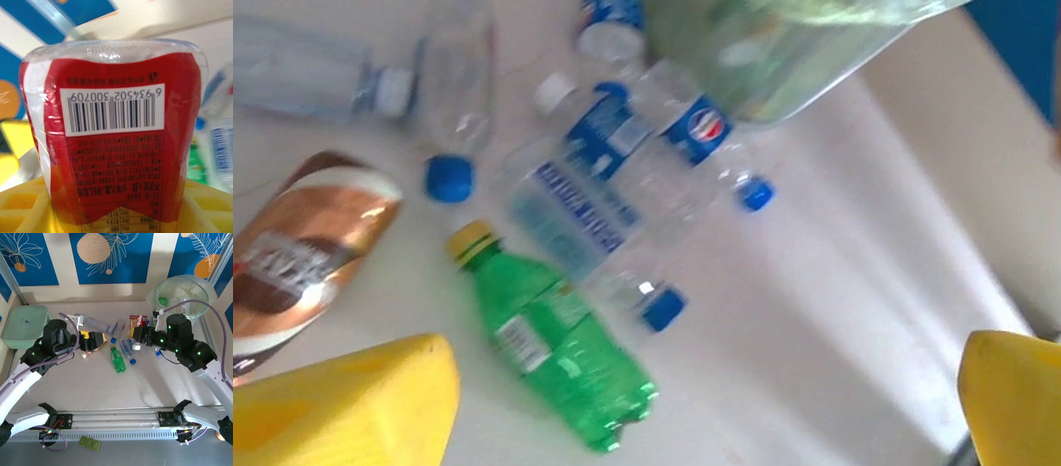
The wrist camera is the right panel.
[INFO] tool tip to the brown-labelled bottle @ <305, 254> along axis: 16.9 centimetres.
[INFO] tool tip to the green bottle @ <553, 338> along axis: 18.2 centimetres.
